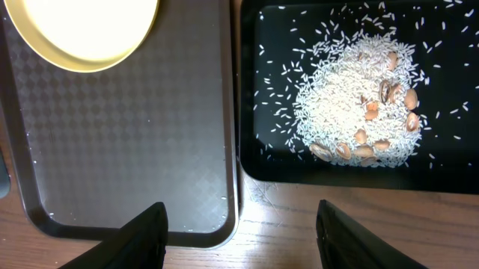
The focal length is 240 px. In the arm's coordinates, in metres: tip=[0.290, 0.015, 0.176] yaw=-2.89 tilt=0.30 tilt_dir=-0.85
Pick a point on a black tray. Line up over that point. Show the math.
Black tray: pixel (450, 90)
Spot straight below the gripper: (260, 137)
Error right in the image: about 0.185 m
Error up in the image: about 0.055 m
Image right, in the arm's axes = (cos(yaw), sin(yaw)) = (cos(-2.89), sin(-2.89)) = (-0.969, -0.249)
Image up, in the arm's axes = (-sin(yaw), cos(yaw)) = (0.249, -0.969)
Move = error right * image right + error up * image up = 0.185 * (-0.969, -0.249) + 0.055 * (0.249, -0.969) = (-0.166, -0.099) m
New position = tip + move = (0.290, 0.015) + (-0.166, -0.099) = (0.124, -0.084) m
Distance to move = sqrt((-0.166)^2 + (-0.099)^2) = 0.193 m
Lined up before moving (within 0.02 m)? 0.193 >= 0.02, so no
